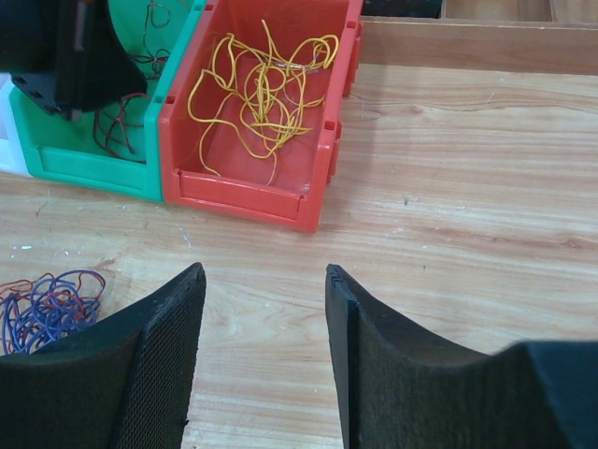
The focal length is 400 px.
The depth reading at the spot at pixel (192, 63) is 11.3 in.
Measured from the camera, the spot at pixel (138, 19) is 14.2 in away.
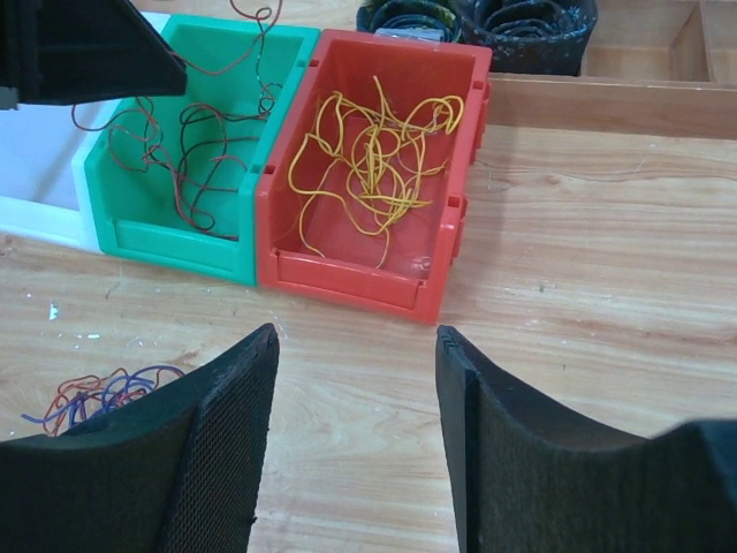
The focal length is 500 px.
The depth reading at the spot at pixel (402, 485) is 11.6 in.
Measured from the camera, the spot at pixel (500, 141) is 15.2 in away.
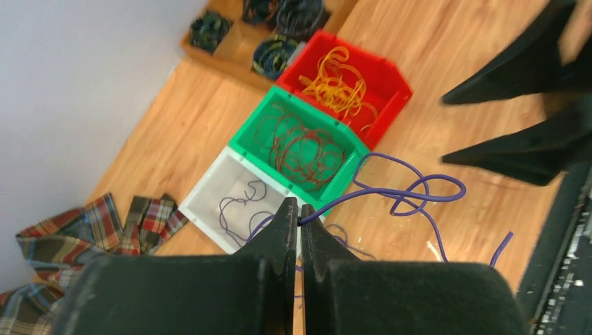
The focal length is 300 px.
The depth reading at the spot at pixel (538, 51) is 8.4 in.
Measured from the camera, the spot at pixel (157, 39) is 22.3 in away.
